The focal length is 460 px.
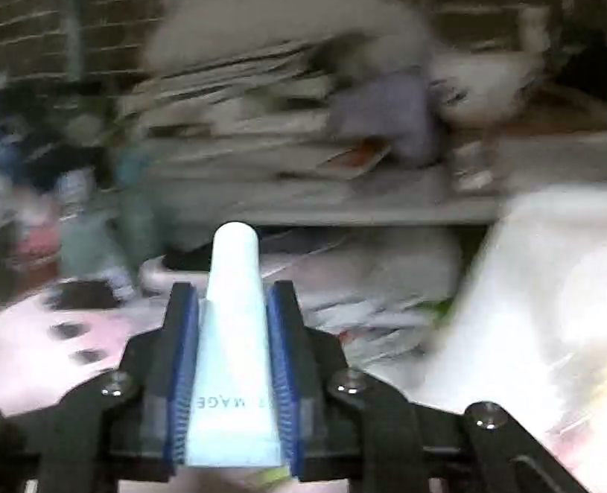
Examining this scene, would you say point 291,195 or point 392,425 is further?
point 291,195

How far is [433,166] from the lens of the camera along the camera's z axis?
42.6 cm

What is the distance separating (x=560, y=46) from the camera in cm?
56.1

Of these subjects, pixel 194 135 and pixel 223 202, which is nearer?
pixel 223 202

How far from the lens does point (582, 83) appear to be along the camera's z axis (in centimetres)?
42.6

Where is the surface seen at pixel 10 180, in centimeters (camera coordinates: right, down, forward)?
(-30.8, -6.2, 40.7)

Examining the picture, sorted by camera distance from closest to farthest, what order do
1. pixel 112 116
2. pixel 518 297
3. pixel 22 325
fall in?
pixel 518 297, pixel 22 325, pixel 112 116

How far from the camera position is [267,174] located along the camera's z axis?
1.387 feet

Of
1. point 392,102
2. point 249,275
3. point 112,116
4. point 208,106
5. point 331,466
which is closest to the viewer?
point 331,466

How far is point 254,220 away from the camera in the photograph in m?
0.407

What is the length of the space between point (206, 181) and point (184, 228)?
0.178 feet

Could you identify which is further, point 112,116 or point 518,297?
point 112,116

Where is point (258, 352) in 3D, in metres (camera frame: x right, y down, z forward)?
(-0.011, 0.027, 0.111)

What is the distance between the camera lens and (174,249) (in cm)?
39.1

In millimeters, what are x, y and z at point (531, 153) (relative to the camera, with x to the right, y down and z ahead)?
(189, -67, 335)

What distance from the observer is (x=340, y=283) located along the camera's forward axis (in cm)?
39.9

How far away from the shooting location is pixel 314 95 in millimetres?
465

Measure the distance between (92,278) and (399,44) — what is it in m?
0.417

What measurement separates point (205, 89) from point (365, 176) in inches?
7.30

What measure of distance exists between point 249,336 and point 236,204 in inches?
11.87

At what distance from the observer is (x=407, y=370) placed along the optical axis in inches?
10.78

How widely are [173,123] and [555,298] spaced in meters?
0.429

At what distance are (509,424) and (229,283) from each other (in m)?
0.088
